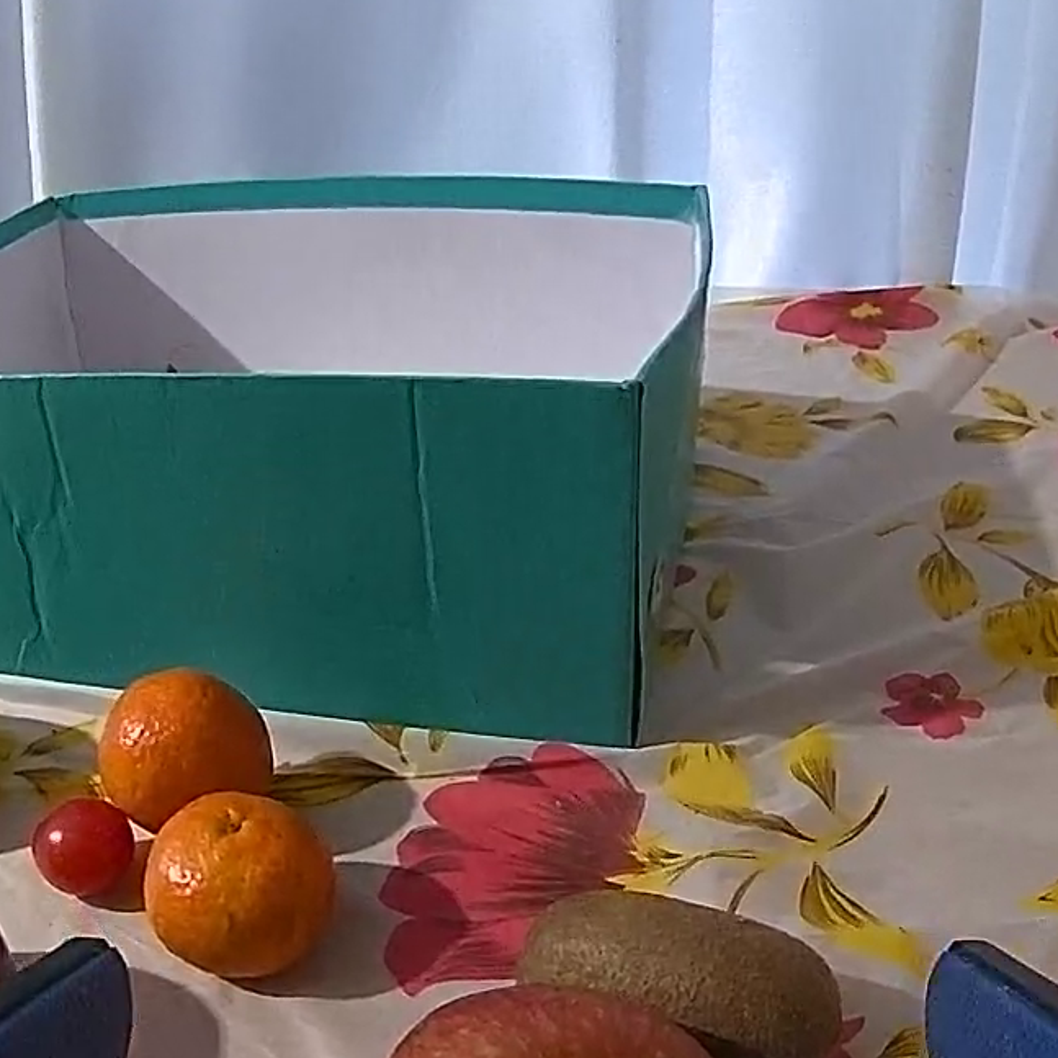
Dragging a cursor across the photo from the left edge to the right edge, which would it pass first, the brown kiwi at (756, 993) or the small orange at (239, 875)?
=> the small orange
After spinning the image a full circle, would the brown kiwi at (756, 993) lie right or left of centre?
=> right
